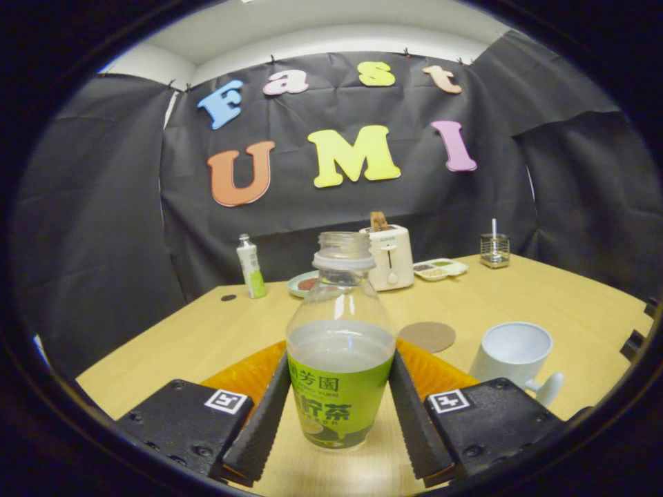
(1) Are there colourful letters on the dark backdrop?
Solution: Yes, there are colourful letters on it.
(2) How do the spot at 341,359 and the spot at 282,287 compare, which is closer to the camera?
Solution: The spot at 341,359.
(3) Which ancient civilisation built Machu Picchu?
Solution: The Inca built Machu Picchu.
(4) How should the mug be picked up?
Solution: Gently, by its handle
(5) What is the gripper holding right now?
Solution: A clear bottle with a green label
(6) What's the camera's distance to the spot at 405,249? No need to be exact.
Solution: Approx. 0.52 m.
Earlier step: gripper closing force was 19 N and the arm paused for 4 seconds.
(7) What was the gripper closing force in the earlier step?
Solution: The gripper closing force was 19 N.
